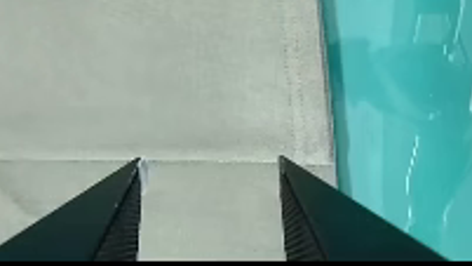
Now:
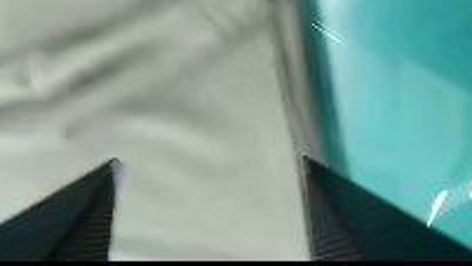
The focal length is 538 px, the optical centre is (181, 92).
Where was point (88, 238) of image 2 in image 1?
on the gripper
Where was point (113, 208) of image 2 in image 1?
on the gripper
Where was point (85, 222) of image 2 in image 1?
on the gripper
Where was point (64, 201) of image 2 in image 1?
on the gripper
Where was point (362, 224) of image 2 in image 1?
on the gripper
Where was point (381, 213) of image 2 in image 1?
on the gripper
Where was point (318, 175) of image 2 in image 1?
on the gripper
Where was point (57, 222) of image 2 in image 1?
on the gripper
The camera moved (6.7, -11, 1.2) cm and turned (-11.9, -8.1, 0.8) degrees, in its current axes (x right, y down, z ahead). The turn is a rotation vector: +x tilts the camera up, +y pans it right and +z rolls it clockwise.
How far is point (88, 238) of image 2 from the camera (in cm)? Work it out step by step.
Match in image 1: it moves with the camera, so can't triangulate
Estimated depth ≈ 12.1 cm
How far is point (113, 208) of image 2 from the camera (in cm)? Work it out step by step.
Match in image 1: it moves with the camera, so can't triangulate
Estimated depth ≈ 14.0 cm
